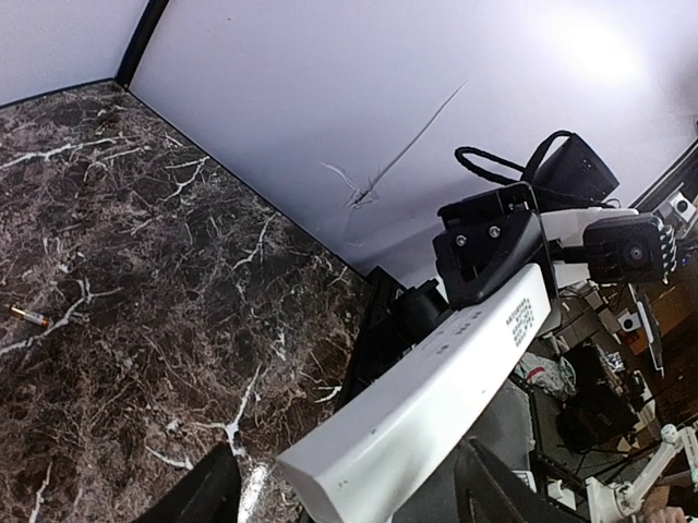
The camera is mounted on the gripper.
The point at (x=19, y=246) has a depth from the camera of 0.321 m.
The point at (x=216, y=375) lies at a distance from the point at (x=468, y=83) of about 0.599 m.
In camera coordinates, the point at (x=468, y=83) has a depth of 0.575 m.
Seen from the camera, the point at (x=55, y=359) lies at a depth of 0.288 m.
